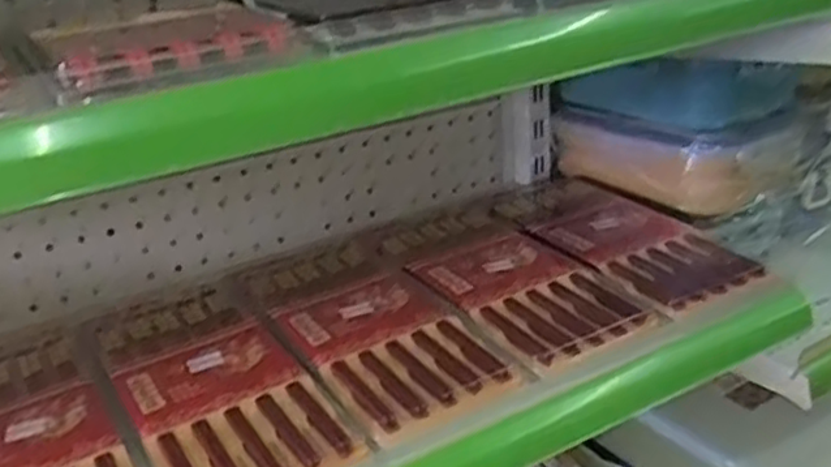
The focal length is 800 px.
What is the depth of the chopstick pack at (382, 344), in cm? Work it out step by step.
Opposite edges: (244, 285), (521, 379)
True span ≈ 21.9 cm
Span in pixels = √((521 − 244)² + (379 − 285)²) = 293 px
Distance = focal length × true span / span in pixels = 800 × 21.9 / 293 = 59.8 cm
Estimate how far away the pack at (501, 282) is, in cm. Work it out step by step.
Opposite edges: (373, 241), (664, 322)
True span ≈ 24.5 cm
Span in pixels = √((664 − 373)² + (322 − 241)²) = 302 px
Distance = focal length × true span / span in pixels = 800 × 24.5 / 302 = 64.9 cm
